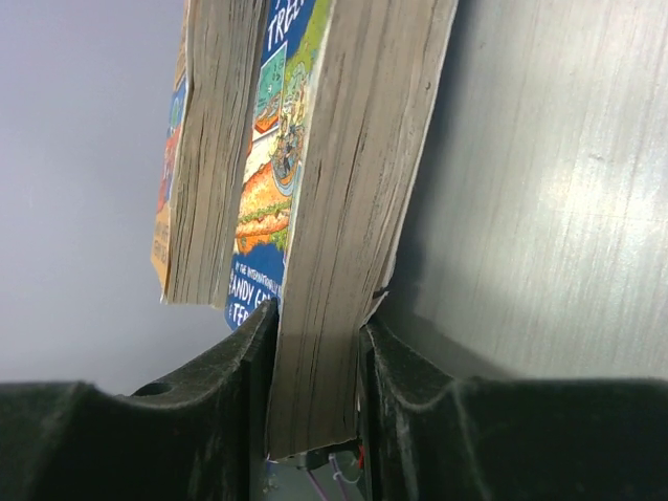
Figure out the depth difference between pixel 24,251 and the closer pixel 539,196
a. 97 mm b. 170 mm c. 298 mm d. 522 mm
d
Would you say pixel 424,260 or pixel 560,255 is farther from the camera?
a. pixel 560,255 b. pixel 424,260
b
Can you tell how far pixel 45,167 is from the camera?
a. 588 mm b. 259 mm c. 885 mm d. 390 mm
a
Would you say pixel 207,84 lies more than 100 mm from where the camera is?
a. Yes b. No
a
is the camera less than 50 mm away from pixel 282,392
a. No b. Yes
a
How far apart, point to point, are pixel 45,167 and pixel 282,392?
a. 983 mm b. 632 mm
b
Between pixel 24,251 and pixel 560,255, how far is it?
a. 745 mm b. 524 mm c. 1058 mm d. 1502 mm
a
